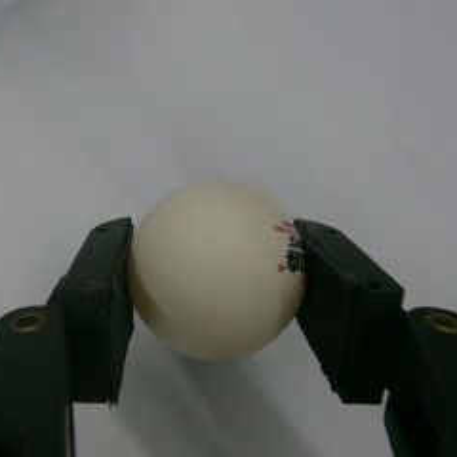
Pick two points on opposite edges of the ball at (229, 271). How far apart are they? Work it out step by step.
Real size ~ 3.6 cm
Endpoints: (130, 271), (303, 271)
Apparent size = 303 - 130 = 173 px
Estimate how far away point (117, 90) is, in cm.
16.8
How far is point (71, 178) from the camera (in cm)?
15.2
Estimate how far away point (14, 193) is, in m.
0.148
